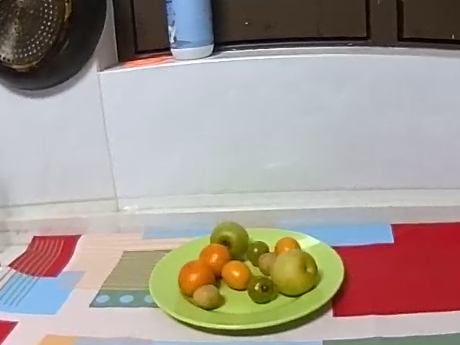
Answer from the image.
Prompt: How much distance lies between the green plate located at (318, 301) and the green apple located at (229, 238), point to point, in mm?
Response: I'd say 148 mm.

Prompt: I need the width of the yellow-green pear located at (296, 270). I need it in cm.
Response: Probably around 4.7 cm.

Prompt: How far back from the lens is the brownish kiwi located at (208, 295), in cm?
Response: 47.8 cm from the camera.

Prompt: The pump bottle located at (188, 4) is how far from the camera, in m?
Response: It's about 0.533 m away.

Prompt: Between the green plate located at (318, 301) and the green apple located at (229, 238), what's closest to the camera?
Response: It's the green plate.

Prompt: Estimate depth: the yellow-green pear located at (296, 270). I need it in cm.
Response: That's 47.9 cm.

